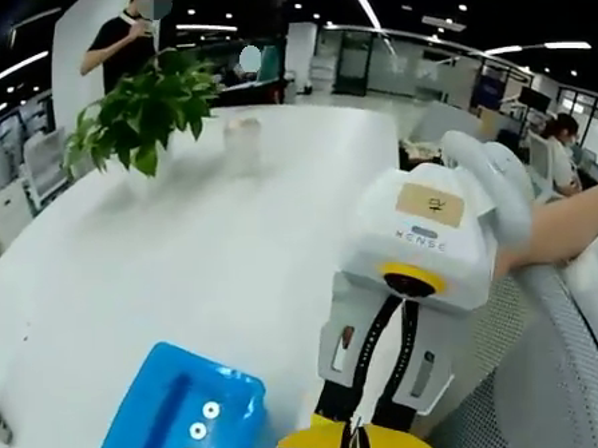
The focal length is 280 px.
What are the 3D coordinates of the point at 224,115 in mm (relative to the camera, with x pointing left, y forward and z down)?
(409, 1382, -579)

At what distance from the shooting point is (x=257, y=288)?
14.17 inches

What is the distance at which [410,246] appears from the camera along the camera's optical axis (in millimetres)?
90

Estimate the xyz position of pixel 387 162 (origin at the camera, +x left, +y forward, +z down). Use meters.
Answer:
(-0.237, 0.752, -0.179)

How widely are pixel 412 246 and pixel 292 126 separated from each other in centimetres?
107.6

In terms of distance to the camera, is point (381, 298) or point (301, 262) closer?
point (381, 298)

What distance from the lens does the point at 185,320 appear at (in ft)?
1.045

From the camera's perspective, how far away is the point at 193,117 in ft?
1.953

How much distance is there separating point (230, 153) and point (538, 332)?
0.633 metres

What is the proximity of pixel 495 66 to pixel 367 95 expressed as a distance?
104.28 inches

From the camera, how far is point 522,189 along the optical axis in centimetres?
8.2

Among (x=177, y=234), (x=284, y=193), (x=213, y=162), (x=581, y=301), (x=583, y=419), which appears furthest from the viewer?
(x=213, y=162)

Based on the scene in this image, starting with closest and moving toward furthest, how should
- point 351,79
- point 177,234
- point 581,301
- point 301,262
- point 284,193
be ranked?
point 581,301
point 301,262
point 177,234
point 284,193
point 351,79

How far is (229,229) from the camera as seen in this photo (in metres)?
0.479

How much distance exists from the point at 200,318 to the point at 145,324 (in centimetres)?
8.2

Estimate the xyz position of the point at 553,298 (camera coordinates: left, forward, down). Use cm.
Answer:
(-19.6, 14.8, 4.8)

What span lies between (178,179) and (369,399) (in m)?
0.662

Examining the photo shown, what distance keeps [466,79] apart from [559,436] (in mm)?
6135

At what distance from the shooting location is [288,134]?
0.979 m

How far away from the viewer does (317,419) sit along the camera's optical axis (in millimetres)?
134

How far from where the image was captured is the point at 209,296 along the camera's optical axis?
35.1cm

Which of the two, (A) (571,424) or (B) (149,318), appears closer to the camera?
(A) (571,424)
